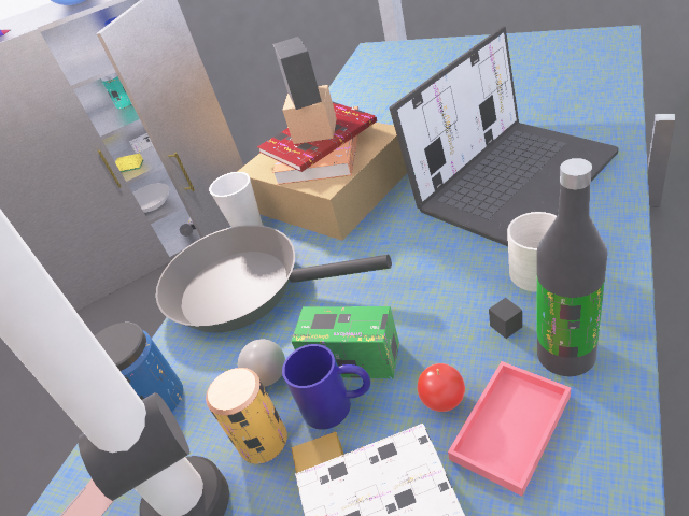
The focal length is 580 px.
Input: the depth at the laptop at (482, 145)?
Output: 112.0 centimetres, roughly.
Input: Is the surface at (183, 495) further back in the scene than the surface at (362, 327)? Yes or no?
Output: No.
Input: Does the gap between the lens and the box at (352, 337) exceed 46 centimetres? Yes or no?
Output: Yes.
